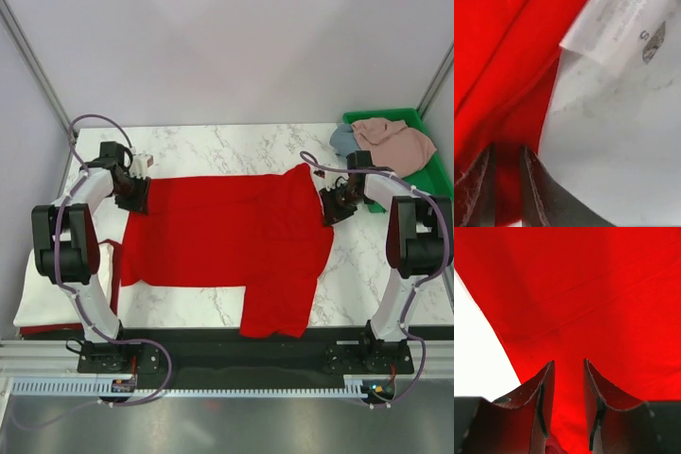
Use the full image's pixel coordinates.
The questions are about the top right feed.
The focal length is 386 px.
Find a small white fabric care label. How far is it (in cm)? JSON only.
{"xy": [617, 14], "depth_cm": 12.2}
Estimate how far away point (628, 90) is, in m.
0.132
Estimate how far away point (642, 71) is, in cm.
12.9
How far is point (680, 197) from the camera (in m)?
0.146
